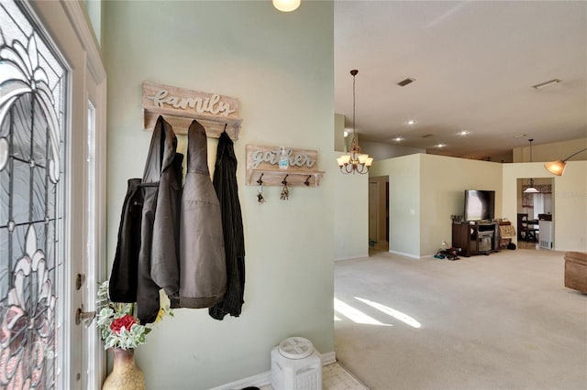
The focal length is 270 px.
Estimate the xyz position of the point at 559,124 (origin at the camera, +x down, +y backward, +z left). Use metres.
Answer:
(-1.71, -6.46, -6.37)

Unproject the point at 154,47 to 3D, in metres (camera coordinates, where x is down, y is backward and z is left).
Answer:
(-0.91, -1.66, 0.86)

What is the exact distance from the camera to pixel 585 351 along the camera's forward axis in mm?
2377

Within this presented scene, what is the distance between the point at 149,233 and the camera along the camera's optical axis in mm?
1326

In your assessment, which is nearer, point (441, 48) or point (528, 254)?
point (441, 48)

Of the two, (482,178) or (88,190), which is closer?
(88,190)

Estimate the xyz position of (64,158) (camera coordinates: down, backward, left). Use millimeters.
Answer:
(-129, -958, 814)

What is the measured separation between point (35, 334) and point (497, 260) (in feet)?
24.5

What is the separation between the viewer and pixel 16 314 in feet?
2.25

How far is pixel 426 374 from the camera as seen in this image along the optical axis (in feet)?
6.82

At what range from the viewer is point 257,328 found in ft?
6.24

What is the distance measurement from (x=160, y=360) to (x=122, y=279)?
2.11ft

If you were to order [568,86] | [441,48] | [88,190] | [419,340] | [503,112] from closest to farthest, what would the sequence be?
1. [88,190]
2. [419,340]
3. [441,48]
4. [568,86]
5. [503,112]

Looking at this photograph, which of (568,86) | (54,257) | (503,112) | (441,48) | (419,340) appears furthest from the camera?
(503,112)

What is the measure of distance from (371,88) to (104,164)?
4.24 metres

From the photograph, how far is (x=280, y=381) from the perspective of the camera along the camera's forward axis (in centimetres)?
174

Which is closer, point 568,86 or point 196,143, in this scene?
point 196,143

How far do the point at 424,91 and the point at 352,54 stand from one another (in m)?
1.88

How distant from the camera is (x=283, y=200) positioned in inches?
79.7

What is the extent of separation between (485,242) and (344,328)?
5.66m

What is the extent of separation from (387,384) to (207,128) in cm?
221

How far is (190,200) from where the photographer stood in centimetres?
131

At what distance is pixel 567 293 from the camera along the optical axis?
382 cm
